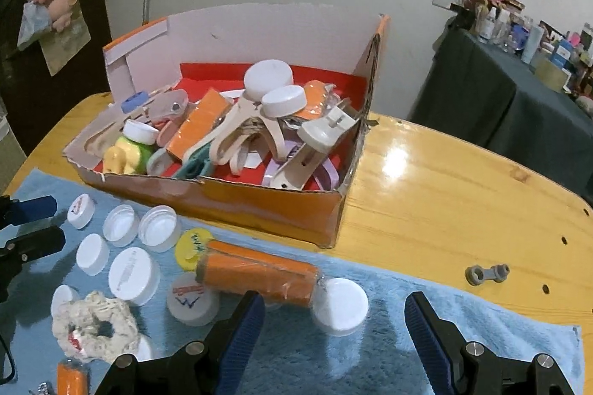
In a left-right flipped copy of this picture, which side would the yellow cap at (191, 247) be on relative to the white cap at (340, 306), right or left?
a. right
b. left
a. right
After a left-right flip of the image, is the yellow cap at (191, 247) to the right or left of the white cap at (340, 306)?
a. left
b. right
b. right
